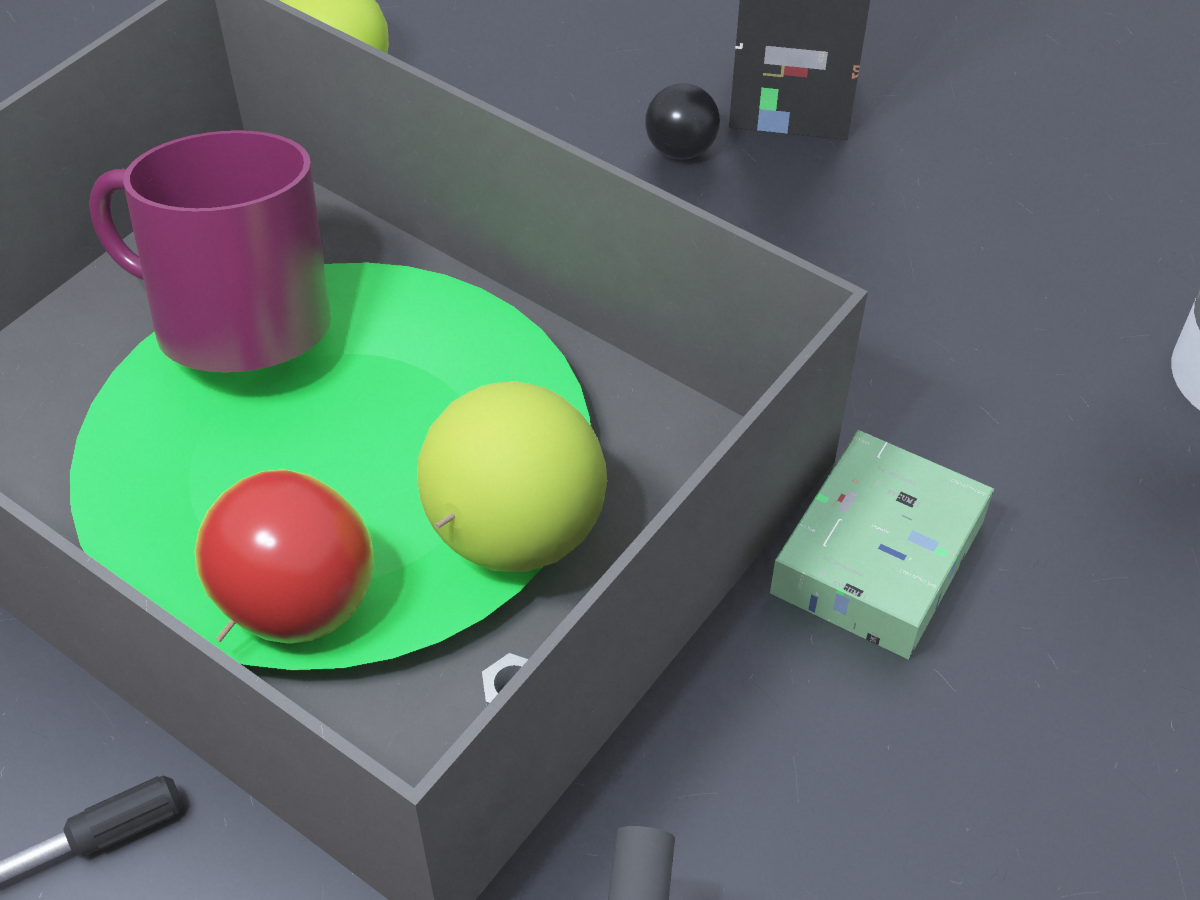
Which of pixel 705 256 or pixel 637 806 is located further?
pixel 705 256

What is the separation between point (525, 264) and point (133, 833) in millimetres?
344

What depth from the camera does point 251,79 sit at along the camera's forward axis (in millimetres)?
866

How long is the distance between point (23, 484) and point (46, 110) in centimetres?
18.5

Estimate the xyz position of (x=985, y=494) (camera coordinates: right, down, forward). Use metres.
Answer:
(0.178, 0.021, 0.727)

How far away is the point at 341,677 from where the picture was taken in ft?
2.279

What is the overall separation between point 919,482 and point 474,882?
0.275 m

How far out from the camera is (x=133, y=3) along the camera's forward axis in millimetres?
1005

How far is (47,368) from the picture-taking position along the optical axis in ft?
2.649

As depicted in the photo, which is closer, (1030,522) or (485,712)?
(485,712)

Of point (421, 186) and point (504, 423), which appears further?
point (421, 186)

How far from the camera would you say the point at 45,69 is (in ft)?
3.161

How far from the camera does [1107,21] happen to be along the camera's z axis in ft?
3.270

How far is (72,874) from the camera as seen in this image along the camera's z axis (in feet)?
2.101

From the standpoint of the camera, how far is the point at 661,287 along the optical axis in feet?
2.497

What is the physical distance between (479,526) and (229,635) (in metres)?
0.125

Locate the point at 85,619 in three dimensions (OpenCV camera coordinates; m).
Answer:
(-0.210, 0.069, 0.641)

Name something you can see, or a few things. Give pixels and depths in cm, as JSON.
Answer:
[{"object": "screwdriver", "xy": [103, 825], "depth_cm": 63.5}, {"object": "ball", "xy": [682, 121], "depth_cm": 88.1}]
